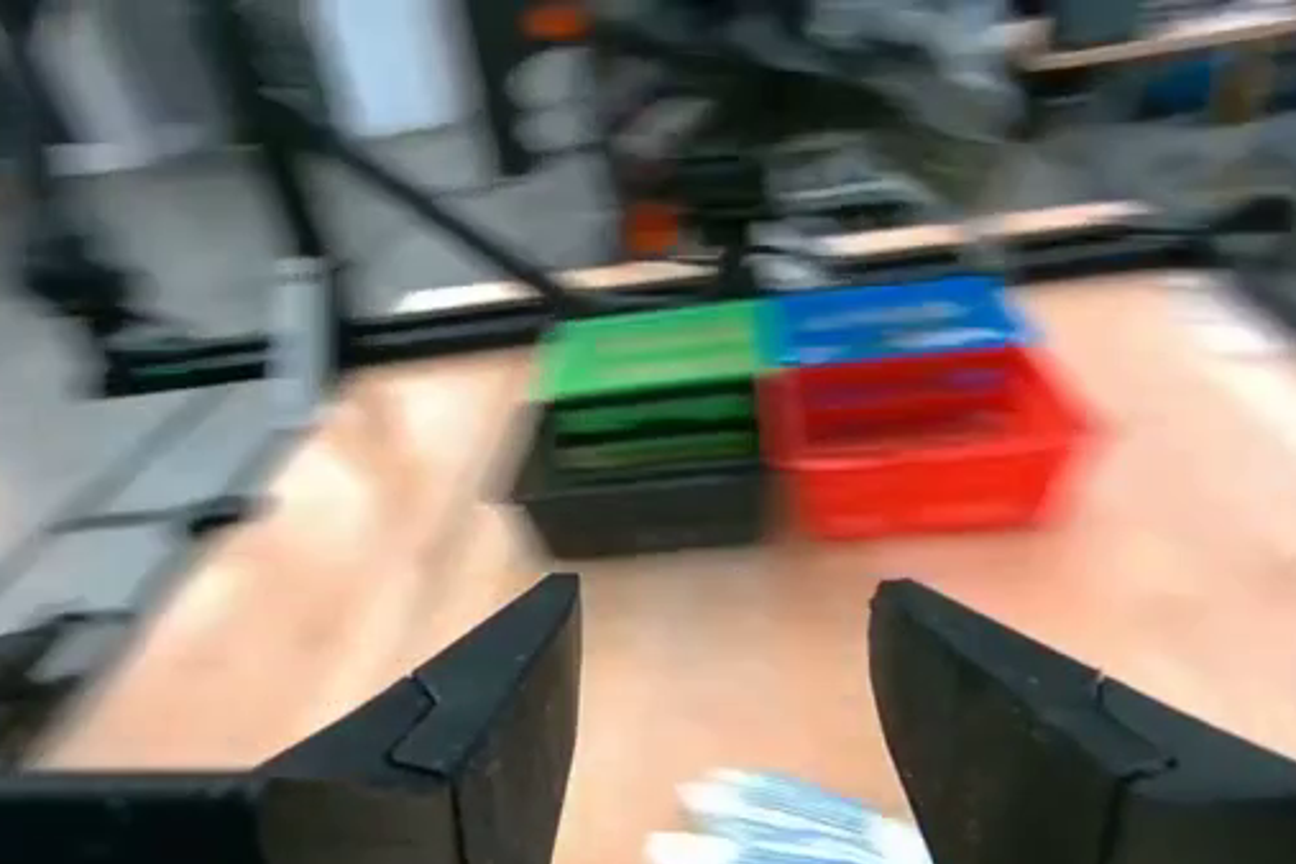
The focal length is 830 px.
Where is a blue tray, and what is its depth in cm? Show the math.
Pixel: (929, 318)
Endpoints: (764, 334), (1008, 308)
Apparent span = √((1008 − 764)² + (334 − 308)²) = 245 px
Real span ≈ 15.0 cm
Distance from the camera = focal length × real span ÷ apparent span = 830 × 15.0 ÷ 245 = 50.8 cm
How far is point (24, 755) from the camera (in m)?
0.398
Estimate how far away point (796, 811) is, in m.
0.292
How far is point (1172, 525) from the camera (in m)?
0.409
